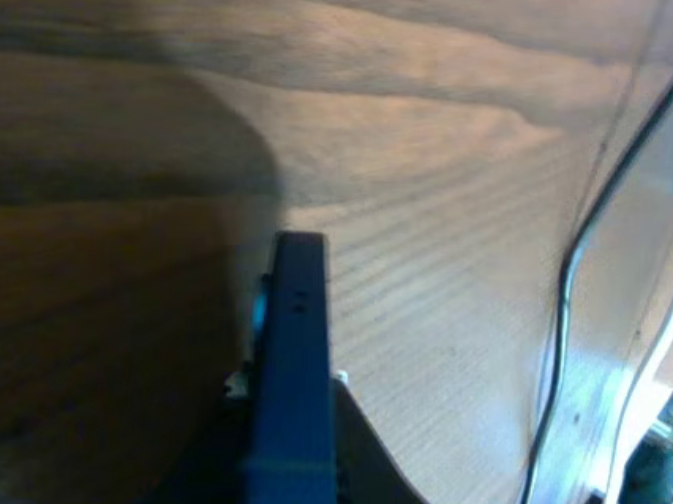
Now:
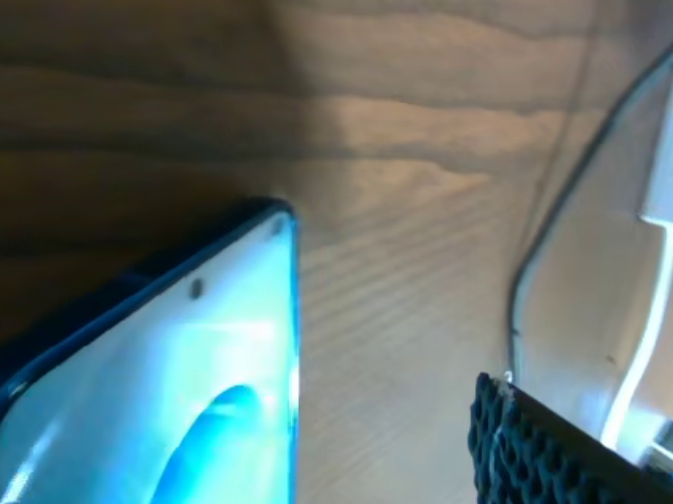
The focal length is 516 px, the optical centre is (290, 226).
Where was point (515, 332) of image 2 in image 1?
[565, 302]
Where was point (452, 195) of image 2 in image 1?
[529, 150]
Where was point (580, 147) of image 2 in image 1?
[643, 106]
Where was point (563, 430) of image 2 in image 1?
on the gripper
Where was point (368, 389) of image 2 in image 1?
[433, 361]
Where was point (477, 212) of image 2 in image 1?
[549, 171]
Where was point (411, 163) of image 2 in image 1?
[497, 110]
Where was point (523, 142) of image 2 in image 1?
[597, 96]
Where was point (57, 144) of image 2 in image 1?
[140, 52]
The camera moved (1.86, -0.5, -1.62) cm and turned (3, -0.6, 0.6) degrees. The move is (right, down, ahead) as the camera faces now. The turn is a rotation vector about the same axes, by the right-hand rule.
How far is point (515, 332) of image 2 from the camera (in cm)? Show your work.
Match in image 1: (565, 302)
Lens distortion: small
With the camera's turn undone = (565, 302) rotated by (-3, 0.6, -0.6) degrees = (575, 327)
Shift in x = 575 − 515 = 60 px
Pixels from centre = 575 − 290 = 285 px
Depth = (focal length × move right − pixels from centre × move ahead) / shift = (516 × 1.86 − 285 × (-1.62)) / 60 = (959.76 − (-461.7)) / 60 = 1421.46 / 60 = 23.7 cm
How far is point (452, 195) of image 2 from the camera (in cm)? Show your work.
Match in image 1: (529, 150)
Lens distortion: small
With the camera's turn undone = (529, 150) rotated by (-3, 0.6, -0.6) degrees = (533, 175)
Shift in x = 533 − 452 = 81 px
Pixels from centre = 533 − 290 = 243 px
Depth = (focal length × move right − pixels from centre × move ahead) / shift = (516 × 1.86 − 243 × (-1.62)) / 81 = (959.76 − (-393.66)) / 81 = 1353.42 / 81 = 16.7 cm
